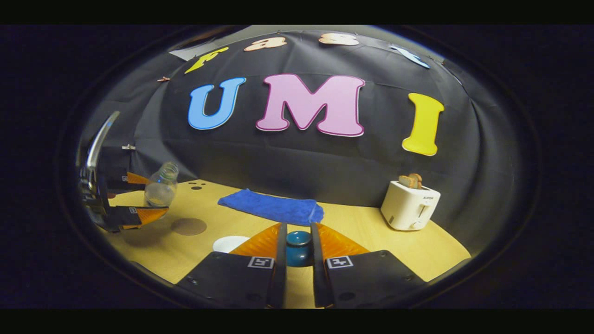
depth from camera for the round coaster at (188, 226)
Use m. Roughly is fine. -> That's 0.24 m.
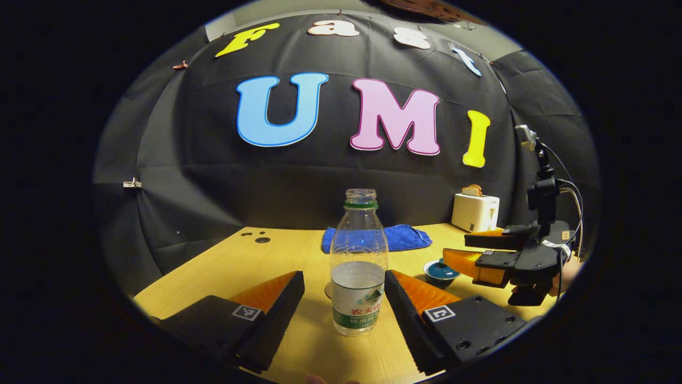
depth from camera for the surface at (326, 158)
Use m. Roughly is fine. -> That's 0.56 m.
